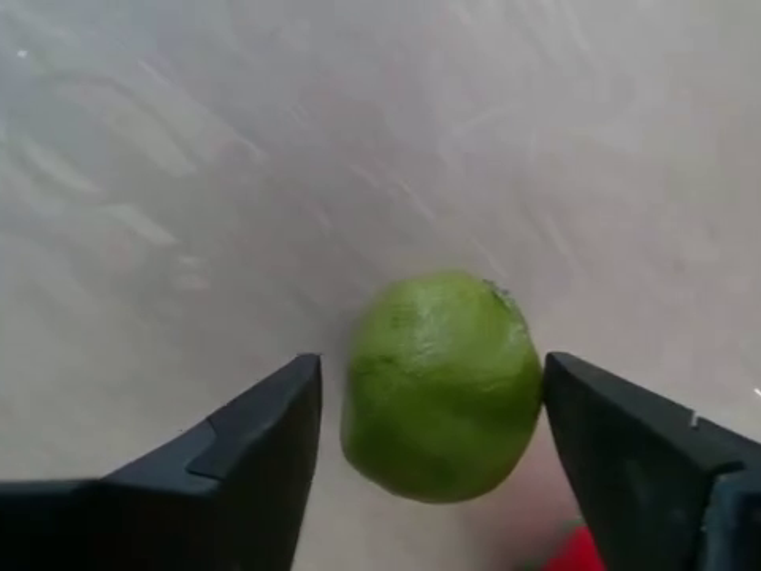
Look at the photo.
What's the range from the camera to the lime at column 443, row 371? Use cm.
Around 10.4 cm.
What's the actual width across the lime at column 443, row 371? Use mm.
Around 41 mm.
